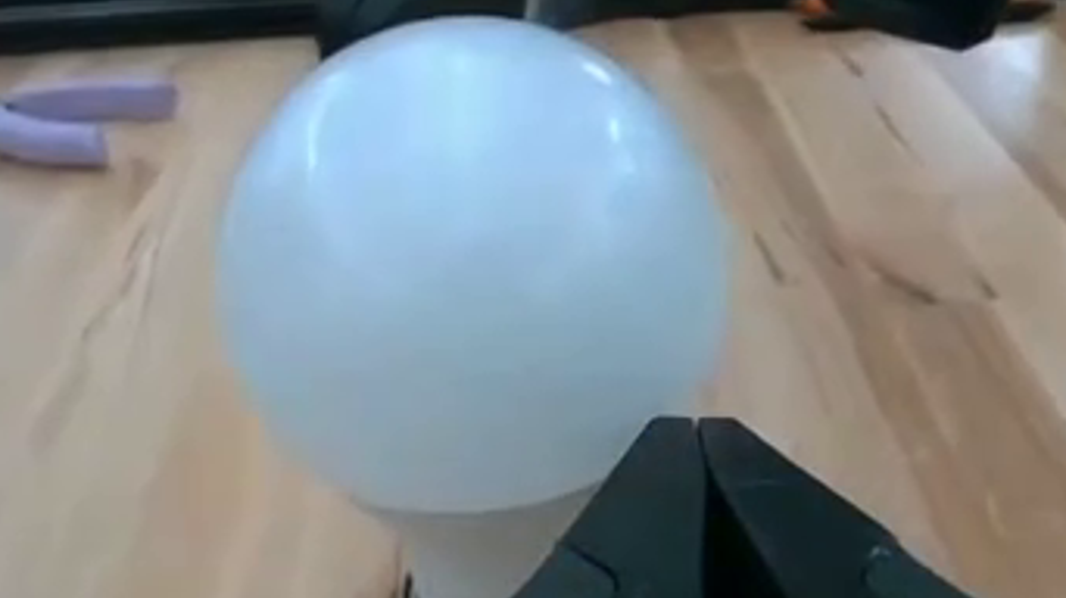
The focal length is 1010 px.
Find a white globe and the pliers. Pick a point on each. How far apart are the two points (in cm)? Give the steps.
White globe: at (472, 228), depth ~ 10.1 cm
Pliers: at (29, 126), depth ~ 43.8 cm
Offset across the image ~ 25.0 cm
Depth offset = 43.8 - 10.1 = 33.7 cm
Distance = sqrt(offset across the image**2 + depth offset**2) = sqrt(25.0**2 + 33.7**2) = 42.0 cm
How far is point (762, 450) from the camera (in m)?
0.095
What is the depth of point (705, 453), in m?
0.093
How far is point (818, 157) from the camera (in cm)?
42.9
